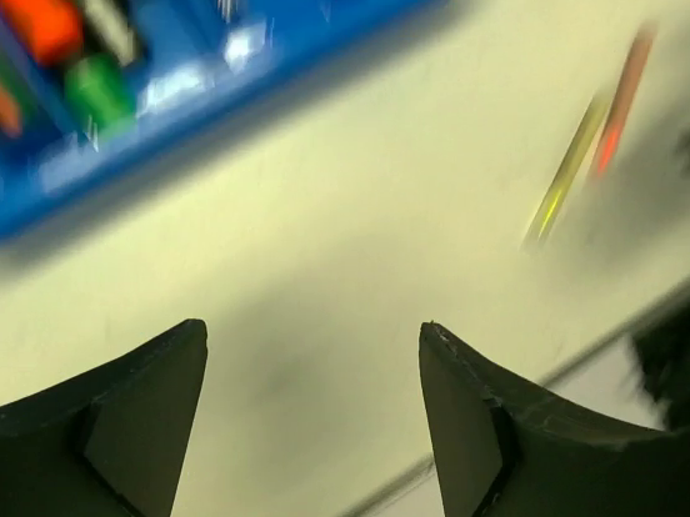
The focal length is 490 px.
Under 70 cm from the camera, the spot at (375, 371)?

Yes

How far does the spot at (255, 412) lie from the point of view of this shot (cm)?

32

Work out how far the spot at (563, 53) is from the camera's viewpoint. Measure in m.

0.36

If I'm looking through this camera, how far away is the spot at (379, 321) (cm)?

34

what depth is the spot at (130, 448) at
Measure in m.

0.09

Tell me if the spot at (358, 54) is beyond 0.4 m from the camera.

No

